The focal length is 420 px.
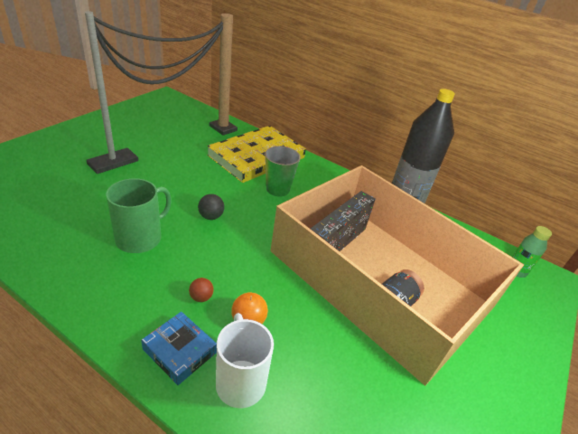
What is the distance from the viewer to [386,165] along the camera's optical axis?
1.341m

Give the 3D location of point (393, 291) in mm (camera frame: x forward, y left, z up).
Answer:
(733, -183, -131)

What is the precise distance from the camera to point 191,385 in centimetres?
62.6

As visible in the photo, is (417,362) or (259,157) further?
(259,157)

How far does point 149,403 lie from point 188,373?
0.214 feet

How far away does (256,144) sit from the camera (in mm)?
1132

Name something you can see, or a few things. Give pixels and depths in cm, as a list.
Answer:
- ball (200,289): 71.8 cm
- box (346,221): 82.3 cm

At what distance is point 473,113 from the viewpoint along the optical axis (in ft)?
3.663

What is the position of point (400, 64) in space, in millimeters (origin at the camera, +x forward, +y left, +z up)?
(1164, -311, 424)

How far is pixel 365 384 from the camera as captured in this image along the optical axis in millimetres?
664

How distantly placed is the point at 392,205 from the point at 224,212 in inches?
14.68

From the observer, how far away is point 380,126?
128.7 centimetres

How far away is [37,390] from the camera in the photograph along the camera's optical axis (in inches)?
55.75

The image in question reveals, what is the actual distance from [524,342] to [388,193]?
38.1 cm

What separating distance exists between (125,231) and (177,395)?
0.319m

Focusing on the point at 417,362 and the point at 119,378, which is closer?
the point at 119,378

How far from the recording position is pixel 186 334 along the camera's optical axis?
66.0 centimetres
